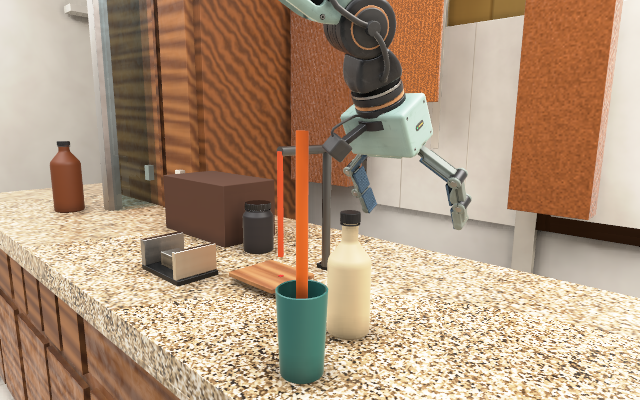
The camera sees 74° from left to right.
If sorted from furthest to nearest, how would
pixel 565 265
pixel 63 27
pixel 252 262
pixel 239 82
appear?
pixel 63 27 → pixel 239 82 → pixel 565 265 → pixel 252 262

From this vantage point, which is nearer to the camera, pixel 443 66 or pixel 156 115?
pixel 443 66

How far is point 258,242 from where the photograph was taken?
1.092 metres

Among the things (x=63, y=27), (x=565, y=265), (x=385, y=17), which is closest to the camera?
(x=385, y=17)

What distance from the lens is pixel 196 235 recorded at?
4.088ft

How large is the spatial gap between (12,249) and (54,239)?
5.22 inches

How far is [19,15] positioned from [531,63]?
8.569 feet

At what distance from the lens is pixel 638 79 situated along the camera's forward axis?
1088 millimetres

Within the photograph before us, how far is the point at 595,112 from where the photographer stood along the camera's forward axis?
3.395 feet

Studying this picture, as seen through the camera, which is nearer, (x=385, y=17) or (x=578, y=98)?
(x=385, y=17)

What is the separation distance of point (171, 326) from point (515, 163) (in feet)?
3.159

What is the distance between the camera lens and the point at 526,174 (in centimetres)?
115.9

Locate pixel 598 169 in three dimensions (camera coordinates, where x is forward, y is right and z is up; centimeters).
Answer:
(108.5, 70.7, 7.7)

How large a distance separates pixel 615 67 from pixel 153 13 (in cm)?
148.5

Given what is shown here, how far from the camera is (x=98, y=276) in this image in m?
0.937

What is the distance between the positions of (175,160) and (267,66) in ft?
1.668

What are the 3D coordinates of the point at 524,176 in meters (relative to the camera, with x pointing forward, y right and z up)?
(1.163, 0.557, 0.064)

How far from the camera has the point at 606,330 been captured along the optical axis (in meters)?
0.712

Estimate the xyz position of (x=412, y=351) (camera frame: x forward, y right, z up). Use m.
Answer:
(0.641, 0.139, -0.227)

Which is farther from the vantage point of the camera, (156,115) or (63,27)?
(63,27)

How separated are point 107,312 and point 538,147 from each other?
42.68 inches

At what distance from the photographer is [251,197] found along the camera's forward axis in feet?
3.931

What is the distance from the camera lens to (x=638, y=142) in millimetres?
1104
